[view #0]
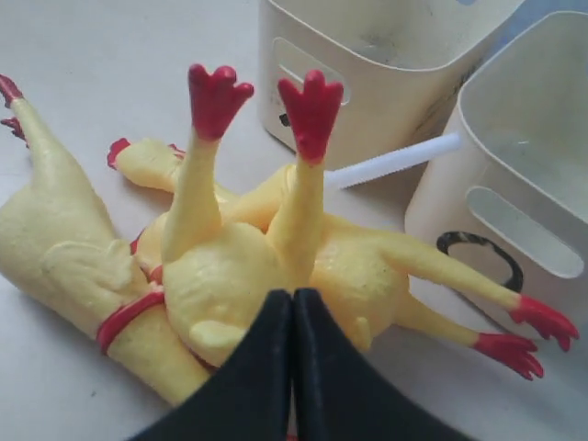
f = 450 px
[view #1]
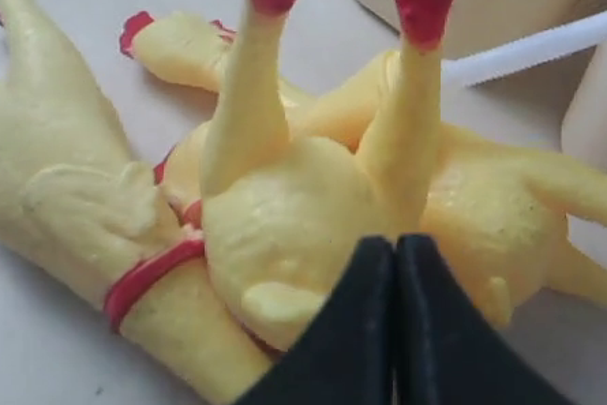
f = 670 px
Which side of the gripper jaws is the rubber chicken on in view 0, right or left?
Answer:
Left
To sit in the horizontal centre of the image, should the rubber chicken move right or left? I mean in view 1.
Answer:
Right
